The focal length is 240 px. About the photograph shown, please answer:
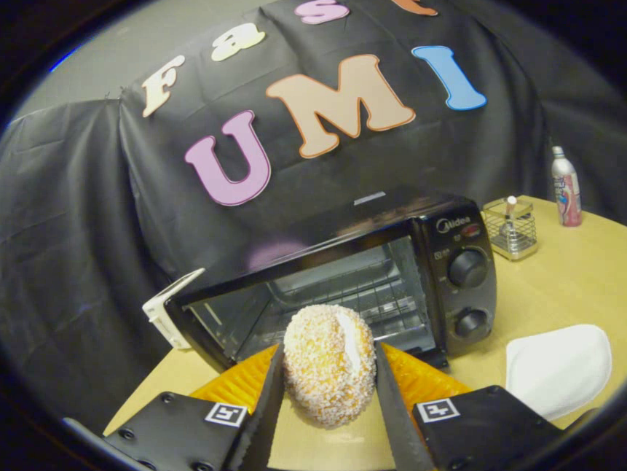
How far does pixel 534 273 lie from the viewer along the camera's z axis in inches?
10.47

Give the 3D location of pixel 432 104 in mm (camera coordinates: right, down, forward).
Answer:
(333, -448, 530)

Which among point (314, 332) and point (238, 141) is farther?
point (238, 141)

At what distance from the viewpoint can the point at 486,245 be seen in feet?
0.54

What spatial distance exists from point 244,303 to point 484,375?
1.123ft

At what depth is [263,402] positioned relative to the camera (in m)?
0.07

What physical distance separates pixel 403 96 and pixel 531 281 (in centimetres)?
62.4

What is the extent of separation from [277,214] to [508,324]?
67.1 centimetres

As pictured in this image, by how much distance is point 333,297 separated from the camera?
0.41m

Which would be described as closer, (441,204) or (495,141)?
(441,204)

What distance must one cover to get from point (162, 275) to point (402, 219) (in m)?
0.94

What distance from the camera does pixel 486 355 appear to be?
0.19 metres

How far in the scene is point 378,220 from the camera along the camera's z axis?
0.20 metres

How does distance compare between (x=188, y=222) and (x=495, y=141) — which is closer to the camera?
(x=495, y=141)

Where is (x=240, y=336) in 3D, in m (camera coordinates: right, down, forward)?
(-0.103, 0.157, 0.291)

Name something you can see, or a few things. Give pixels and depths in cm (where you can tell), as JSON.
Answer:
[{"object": "round light-wood table", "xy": [595, 279]}, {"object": "black cloth wall", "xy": [77, 220]}, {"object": "open toaster oven", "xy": [370, 272], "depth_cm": 42.0}]

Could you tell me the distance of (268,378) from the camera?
0.09 metres

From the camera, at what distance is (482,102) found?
48.0 centimetres
